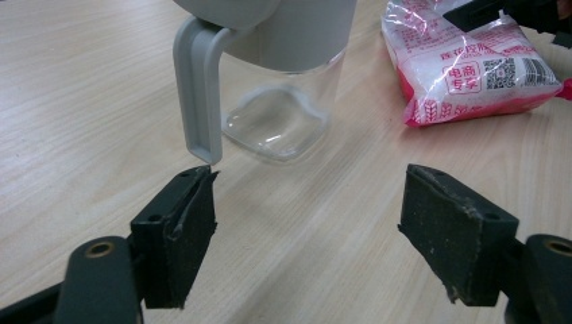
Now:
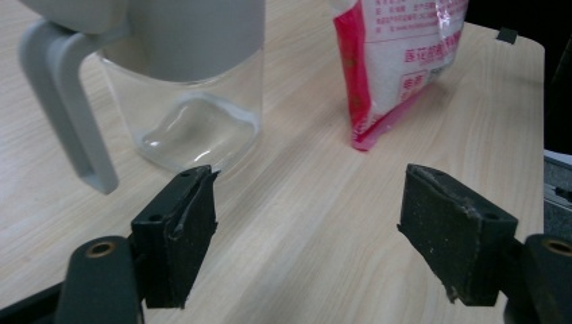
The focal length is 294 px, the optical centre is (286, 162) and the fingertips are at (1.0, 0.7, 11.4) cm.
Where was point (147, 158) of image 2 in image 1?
[232, 138]
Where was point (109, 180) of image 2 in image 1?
[217, 153]
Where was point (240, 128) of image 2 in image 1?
[309, 119]
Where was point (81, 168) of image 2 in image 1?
[191, 142]
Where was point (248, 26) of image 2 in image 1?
[342, 28]
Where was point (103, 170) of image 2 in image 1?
[214, 145]
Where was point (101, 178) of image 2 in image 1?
[211, 151]
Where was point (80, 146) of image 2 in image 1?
[198, 123]
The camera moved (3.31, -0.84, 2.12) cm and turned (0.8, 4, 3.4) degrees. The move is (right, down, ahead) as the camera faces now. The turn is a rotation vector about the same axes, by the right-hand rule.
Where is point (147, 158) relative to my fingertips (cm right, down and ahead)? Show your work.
Match in image 1: (232, 138)
Lens distortion: small
With the camera's turn undone = (232, 138) rotated by (-0.8, -4, -3.4) degrees = (209, 146)
Parallax in x = 209 - 147 = 62 px
Pixels from centre = 209 - 286 = -77 px
Depth = (focal length * move right - pixels from centre * move ahead) / parallax = (294 * 3.31 - (-77) * 2.12) / 62 = (973.14 - (-163.24)) / 62 = 1136.38 / 62 = 18.3 cm
Right of the camera = (x - centre x) * depth / focal length = (147 - 286) * 18.3 / 294 = -8.7 cm
Down from the camera = (y - centre y) * depth / focal length = (158 - 162) * 18.3 / 294 = -0.2 cm
Offset = (right, down, depth) - fingertips = (-8.7, -0.2, 18.3) - (1.0, 0.7, 11.4) = (-9.7, -0.9, 6.9) cm
Between the fingers? no
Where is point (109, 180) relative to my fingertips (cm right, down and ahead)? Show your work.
Match in image 1: (217, 153)
Lens distortion: small
With the camera's turn undone = (217, 153) rotated by (-0.8, -4, -3.4) degrees = (195, 162)
Parallax in x = 195 - 109 = 86 px
Pixels from centre = 195 - 286 = -91 px
Depth = (focal length * move right - pixels from centre * move ahead) / parallax = (294 * 3.31 - (-91) * 2.12) / 86 = (973.14 - (-192.92)) / 86 = 1166.06 / 86 = 13.6 cm
Right of the camera = (x - centre x) * depth / focal length = (109 - 286) * 13.6 / 294 = -8.2 cm
Down from the camera = (y - centre y) * depth / focal length = (180 - 162) * 13.6 / 294 = 0.8 cm
Offset = (right, down, depth) - fingertips = (-8.2, 0.8, 13.6) - (1.0, 0.7, 11.4) = (-9.2, 0.1, 2.2) cm
Between the fingers? no
